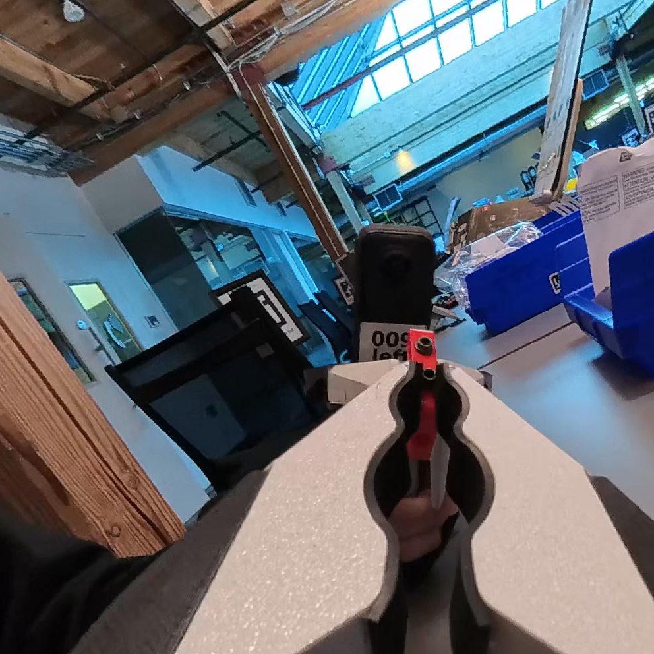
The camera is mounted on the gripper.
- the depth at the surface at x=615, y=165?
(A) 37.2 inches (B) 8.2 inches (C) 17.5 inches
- (C)
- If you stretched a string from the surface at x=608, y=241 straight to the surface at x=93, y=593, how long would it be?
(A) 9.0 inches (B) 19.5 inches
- (B)
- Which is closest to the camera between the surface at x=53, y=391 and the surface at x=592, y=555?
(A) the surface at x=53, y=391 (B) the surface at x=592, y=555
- (B)
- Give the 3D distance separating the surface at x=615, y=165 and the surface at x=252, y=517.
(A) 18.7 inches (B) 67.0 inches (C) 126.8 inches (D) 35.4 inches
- (A)
